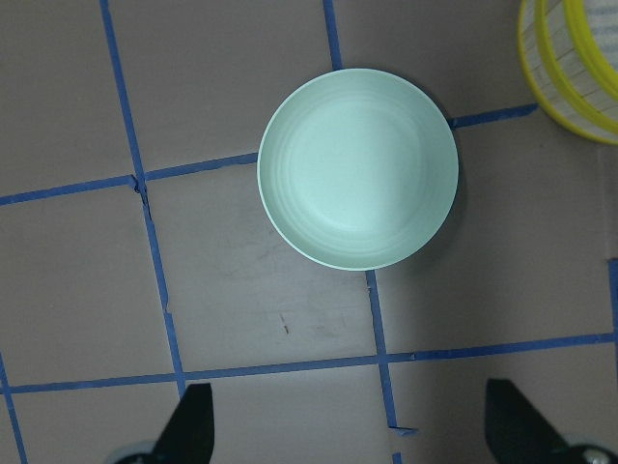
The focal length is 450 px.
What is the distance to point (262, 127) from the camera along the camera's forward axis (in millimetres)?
481

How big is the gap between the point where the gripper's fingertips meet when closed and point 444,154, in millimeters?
331

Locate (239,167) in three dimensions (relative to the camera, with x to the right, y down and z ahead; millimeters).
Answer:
(-78, -72, 490)

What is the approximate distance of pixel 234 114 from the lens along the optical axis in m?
0.483

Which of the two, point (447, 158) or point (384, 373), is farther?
point (384, 373)

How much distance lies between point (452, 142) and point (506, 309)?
0.185 meters

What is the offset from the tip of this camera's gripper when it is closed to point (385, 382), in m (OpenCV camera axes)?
(0.070, 0.108, 0.338)

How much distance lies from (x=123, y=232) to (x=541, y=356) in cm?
48.1

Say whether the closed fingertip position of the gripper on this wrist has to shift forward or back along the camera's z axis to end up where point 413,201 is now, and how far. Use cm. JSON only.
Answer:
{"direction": "forward", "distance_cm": 30.2}

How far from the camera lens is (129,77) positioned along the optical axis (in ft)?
1.624

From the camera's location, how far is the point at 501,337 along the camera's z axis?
1.552ft

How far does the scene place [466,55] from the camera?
441mm

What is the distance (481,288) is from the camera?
46.9 cm

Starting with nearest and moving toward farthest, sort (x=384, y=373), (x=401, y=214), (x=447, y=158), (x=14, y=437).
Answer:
(x=447, y=158) → (x=401, y=214) → (x=384, y=373) → (x=14, y=437)

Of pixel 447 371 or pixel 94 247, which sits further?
pixel 94 247

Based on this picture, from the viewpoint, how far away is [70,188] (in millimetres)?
523

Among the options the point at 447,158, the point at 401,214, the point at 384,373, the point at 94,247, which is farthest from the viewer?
the point at 94,247

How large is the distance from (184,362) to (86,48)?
1.225 ft

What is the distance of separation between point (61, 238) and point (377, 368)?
1.313 feet

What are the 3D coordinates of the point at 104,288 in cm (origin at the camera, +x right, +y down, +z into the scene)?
(-24.7, 6.5, 53.4)

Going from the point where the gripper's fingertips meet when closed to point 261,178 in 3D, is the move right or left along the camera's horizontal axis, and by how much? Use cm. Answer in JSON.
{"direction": "left", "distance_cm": 6.5}

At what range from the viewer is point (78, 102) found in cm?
50.8

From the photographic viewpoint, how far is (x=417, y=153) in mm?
455

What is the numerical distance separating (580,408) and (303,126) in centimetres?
41.6

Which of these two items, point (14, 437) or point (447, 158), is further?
point (14, 437)

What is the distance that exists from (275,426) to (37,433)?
1.048 feet

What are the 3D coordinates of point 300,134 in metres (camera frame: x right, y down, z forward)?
(-0.011, -0.103, 0.467)
